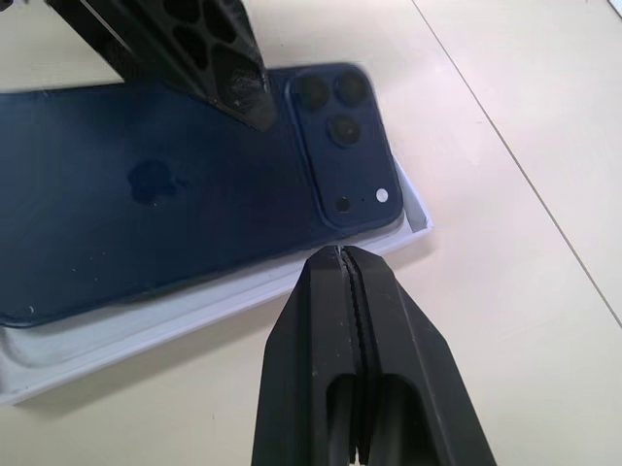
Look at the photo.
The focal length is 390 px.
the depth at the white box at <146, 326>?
13.8 cm
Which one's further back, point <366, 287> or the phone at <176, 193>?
the phone at <176, 193>
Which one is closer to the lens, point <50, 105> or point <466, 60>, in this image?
point <50, 105>
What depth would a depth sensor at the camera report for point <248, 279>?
15.3 cm
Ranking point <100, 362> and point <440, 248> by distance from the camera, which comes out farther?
point <440, 248>
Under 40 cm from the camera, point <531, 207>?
yes
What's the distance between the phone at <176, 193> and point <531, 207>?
20.4 cm
